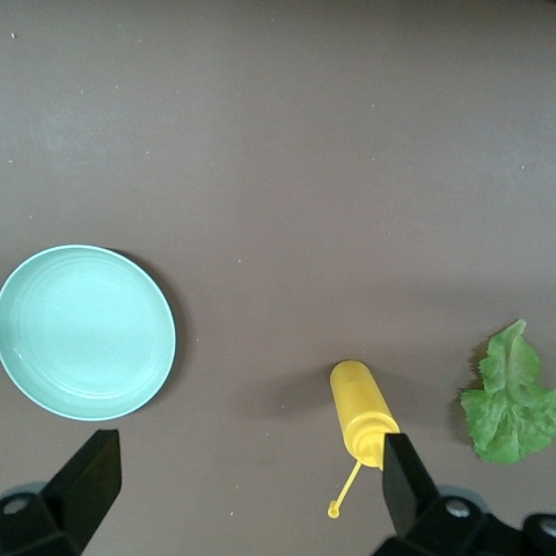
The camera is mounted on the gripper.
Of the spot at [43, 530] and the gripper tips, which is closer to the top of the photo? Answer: the gripper tips
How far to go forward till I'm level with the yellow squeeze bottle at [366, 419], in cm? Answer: approx. 20.5 cm
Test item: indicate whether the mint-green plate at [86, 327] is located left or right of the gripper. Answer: left
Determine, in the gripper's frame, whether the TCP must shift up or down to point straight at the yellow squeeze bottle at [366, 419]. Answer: down
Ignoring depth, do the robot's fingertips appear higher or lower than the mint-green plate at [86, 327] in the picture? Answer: lower
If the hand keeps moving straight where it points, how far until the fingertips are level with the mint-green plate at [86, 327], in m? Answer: approx. 0.339 m
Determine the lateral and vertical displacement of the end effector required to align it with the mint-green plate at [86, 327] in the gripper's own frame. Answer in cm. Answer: 21.0 cm to the left, then 3.3 cm down
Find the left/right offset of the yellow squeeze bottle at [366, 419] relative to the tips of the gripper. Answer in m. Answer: 0.081 m to the right
